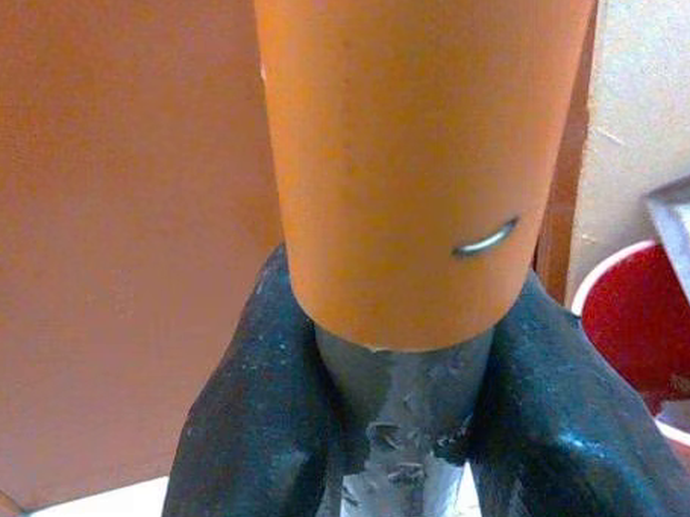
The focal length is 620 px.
depth of pixel <636, 426>
Options: 6.2 centimetres | 13.2 centimetres
6.2 centimetres
depth of pixel <405, 65>
Options: 2.9 centimetres | 5.3 centimetres | 1.6 centimetres
5.3 centimetres
depth of pixel <549, 344>
Options: 6.7 centimetres | 4.5 centimetres | 2.0 centimetres | 3.0 centimetres
6.7 centimetres
depth of pixel <548, 413>
Options: 6.2 centimetres | 10.1 centimetres
6.2 centimetres
depth of pixel <525, 382>
Options: 9.4 centimetres | 6.5 centimetres
6.5 centimetres
depth of pixel <558, 420>
Options: 10.0 centimetres | 3.7 centimetres | 6.1 centimetres
6.1 centimetres
Distance, pixel <636, 426> to pixel <405, 65>?
Options: 4.2 centimetres | 7.5 centimetres
4.2 centimetres
